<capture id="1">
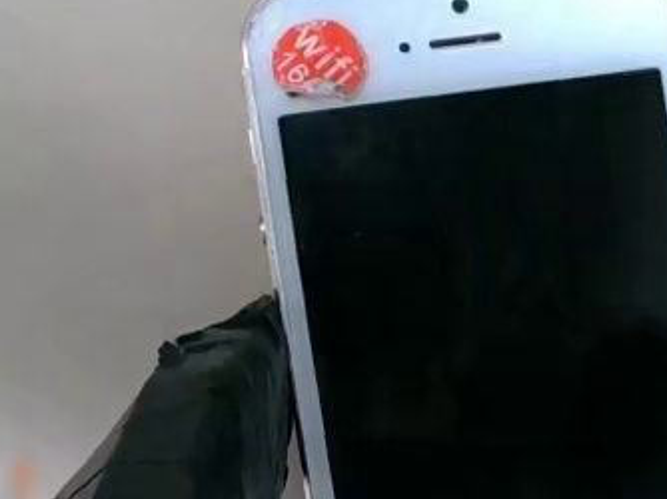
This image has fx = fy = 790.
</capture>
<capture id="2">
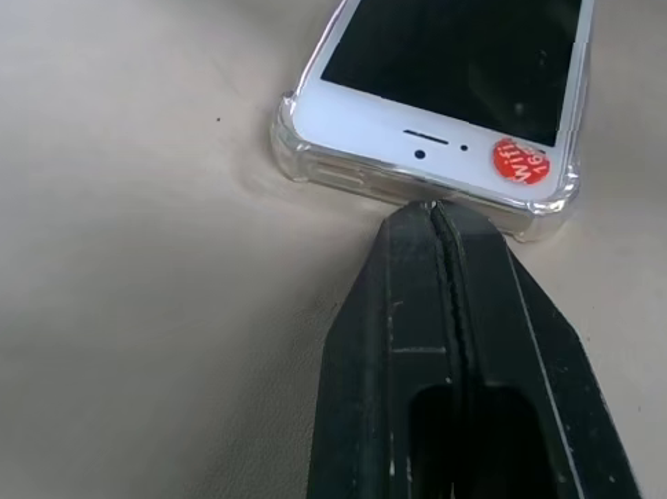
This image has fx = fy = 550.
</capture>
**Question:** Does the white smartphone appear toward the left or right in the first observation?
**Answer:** right

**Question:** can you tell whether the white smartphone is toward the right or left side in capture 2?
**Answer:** right

